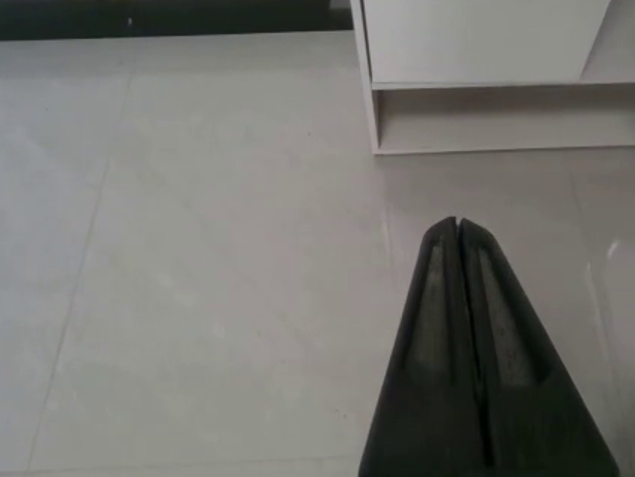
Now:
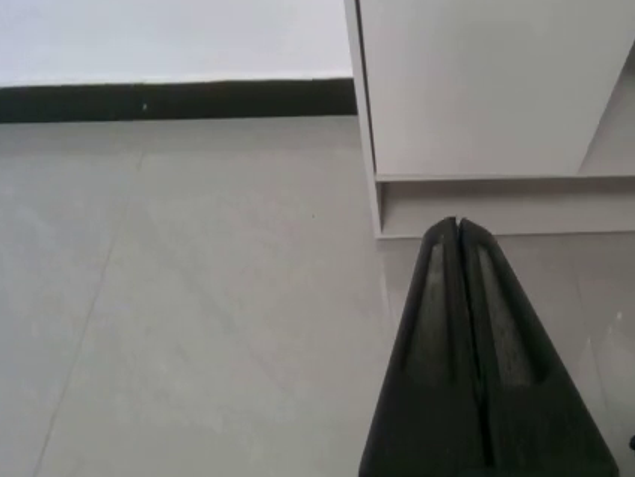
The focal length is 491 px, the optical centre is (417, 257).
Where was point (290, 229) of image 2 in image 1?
[287, 147]
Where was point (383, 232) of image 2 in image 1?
[380, 147]
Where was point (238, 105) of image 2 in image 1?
[227, 19]
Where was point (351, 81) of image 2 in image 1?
out of view
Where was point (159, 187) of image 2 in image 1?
[150, 107]
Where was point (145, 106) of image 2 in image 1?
[130, 21]
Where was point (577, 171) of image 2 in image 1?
[578, 77]
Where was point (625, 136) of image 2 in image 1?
[629, 41]
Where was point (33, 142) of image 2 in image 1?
[17, 62]
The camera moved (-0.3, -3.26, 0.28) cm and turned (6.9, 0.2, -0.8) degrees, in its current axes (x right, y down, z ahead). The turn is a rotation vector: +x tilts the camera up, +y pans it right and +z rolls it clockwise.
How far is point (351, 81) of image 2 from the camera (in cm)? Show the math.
In image 1: out of view, so can't triangulate
Depth: about 73.1 cm
